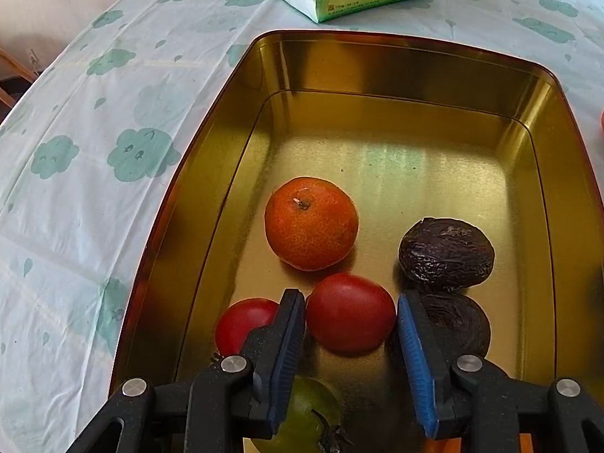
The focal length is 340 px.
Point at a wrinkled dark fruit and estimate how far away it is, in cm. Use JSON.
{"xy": [443, 255], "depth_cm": 13.1}
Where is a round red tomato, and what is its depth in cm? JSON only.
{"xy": [348, 314], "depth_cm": 11.2}
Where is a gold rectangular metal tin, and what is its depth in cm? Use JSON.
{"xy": [422, 127], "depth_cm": 19.8}
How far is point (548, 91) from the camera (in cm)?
16.2
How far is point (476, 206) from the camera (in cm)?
17.3
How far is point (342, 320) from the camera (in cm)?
11.3
